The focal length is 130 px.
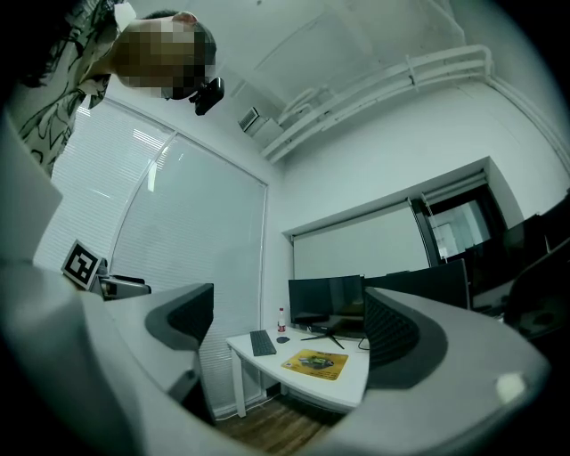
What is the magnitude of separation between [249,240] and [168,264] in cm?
71.1

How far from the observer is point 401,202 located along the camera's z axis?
931 millimetres

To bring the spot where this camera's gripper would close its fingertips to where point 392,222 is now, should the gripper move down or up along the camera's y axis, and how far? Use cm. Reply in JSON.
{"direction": "up", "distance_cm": 7.3}

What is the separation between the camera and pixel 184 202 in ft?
2.961

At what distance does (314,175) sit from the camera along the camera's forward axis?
5.047ft

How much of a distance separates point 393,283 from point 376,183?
2.894 feet

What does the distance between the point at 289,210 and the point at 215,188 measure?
873 millimetres

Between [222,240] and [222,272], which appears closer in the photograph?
[222,272]

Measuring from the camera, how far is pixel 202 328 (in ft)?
0.266

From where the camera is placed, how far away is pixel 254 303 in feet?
3.586

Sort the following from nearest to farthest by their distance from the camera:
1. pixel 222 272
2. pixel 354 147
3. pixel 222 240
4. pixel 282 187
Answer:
pixel 222 272 < pixel 222 240 < pixel 354 147 < pixel 282 187

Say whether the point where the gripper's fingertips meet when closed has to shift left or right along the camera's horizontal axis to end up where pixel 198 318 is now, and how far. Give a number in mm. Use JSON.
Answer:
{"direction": "left", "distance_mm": 57}

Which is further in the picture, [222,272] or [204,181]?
[204,181]

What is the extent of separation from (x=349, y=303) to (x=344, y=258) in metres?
0.487

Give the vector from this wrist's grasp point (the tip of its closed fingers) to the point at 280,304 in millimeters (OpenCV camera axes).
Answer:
(-42, 751, 1139)

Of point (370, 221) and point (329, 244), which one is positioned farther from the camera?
point (329, 244)

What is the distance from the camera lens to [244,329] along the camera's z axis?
3.067ft

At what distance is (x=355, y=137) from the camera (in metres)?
1.280

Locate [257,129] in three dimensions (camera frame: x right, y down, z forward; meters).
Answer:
(-0.371, -1.304, 1.608)

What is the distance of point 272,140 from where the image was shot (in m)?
1.729

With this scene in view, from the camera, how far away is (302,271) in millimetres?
1409

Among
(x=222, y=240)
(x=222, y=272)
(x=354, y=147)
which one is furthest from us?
(x=354, y=147)

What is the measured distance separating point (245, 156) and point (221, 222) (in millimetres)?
911

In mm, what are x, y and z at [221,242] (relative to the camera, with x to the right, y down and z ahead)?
(-527, 150, 1053)

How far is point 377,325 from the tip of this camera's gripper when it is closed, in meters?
0.084

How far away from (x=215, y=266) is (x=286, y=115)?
6.128 ft

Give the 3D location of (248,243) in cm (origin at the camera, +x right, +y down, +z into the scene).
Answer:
(-35.0, 18.1, 124.8)
